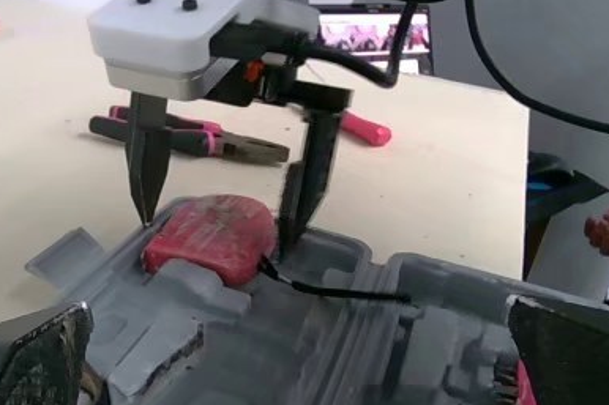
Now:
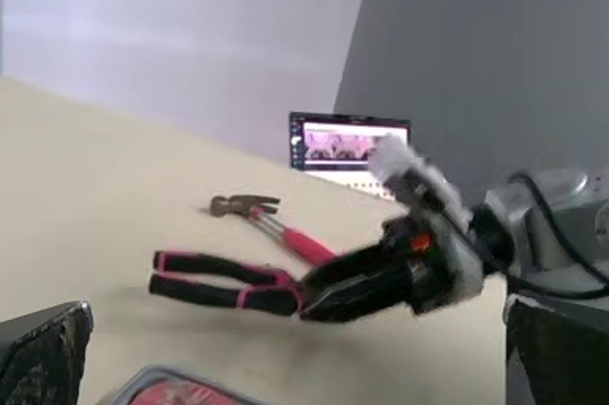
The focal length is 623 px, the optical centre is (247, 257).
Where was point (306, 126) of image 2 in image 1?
[322, 19]
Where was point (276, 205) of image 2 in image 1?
hidden
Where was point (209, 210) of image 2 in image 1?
hidden
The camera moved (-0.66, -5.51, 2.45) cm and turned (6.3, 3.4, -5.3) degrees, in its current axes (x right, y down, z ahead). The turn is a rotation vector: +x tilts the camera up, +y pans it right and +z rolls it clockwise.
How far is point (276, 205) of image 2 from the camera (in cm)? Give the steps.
Match in image 1: hidden, so can't triangulate
Depth ≈ 62.5 cm
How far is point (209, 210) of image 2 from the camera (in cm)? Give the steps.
Match in image 1: hidden, so can't triangulate
Depth ≈ 57.8 cm
